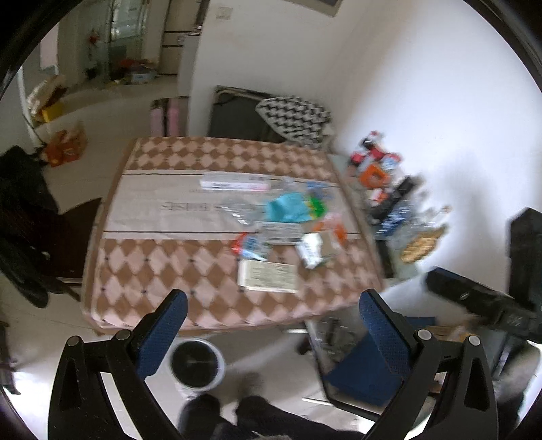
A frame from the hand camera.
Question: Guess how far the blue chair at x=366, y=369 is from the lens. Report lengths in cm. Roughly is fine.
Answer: It's roughly 57 cm from the lens.

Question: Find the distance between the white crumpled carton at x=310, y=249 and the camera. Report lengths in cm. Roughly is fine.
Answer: Looks like 48 cm.

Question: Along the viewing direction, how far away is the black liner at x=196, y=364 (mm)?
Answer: The black liner at x=196, y=364 sits about 773 mm away.

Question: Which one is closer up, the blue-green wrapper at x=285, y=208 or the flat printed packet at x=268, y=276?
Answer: Going with the flat printed packet.

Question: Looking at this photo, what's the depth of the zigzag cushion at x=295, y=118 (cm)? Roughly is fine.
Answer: About 117 cm.

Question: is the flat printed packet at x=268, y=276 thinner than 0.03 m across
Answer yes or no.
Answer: no

